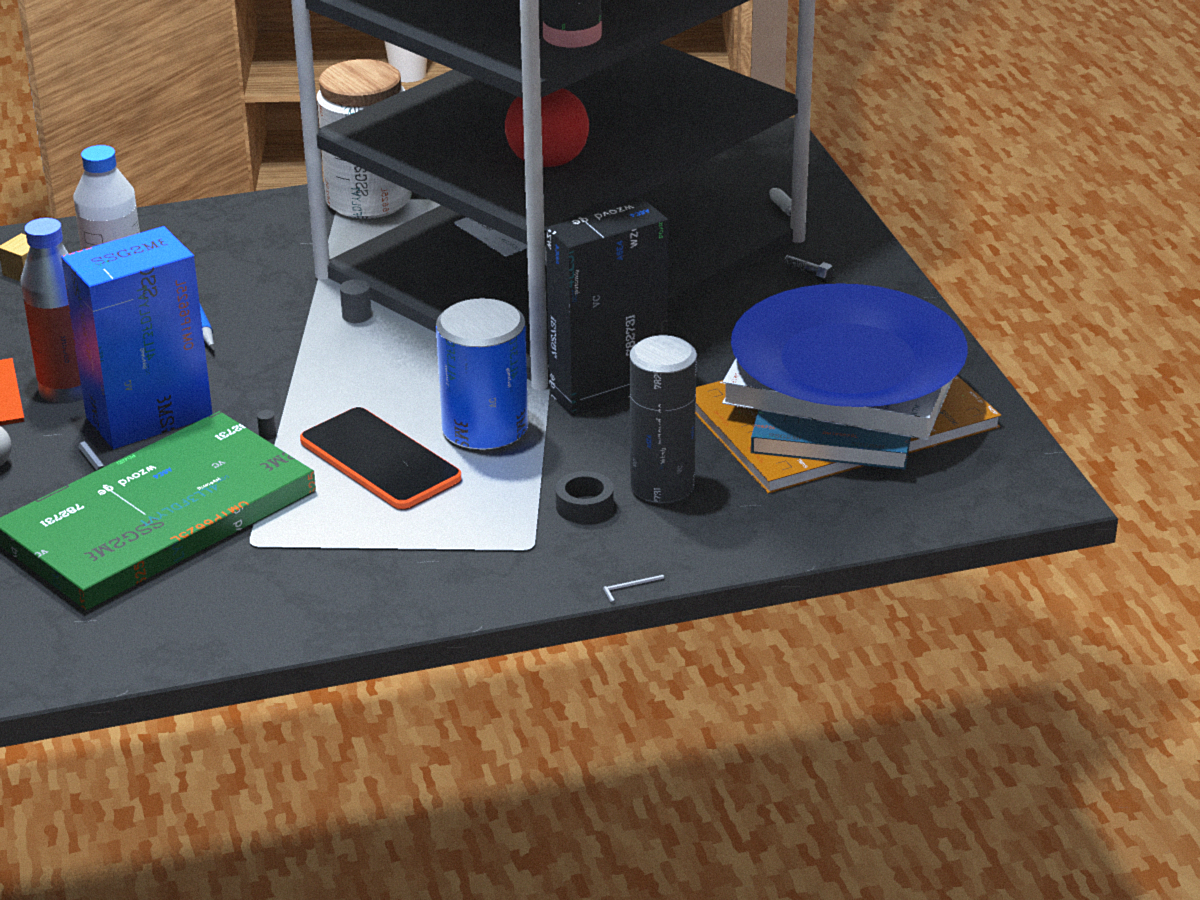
The distance between the lens and the plug at 781,200 is 2.39 meters.
The hex key at 629,584 lies at a distance from the plug at 781,200 of about 0.63 meters.
In camera coordinates, the spot at pixel 688,399 has a depth of 1.93 meters.
The camera's distance to the box at 603,301 comes out to 2.04 meters.
Looking through the camera, the hex key at 629,584 is about 1.89 meters away.
From the viewpoint of this photo, the bottle at 49,313 is 2.07 meters away.
Of the two, the spot at pixel 86,94 and the spot at pixel 195,298, the farther is the spot at pixel 86,94.
Measured from the camera, the spot at pixel 297,173 is 3.87 meters away.
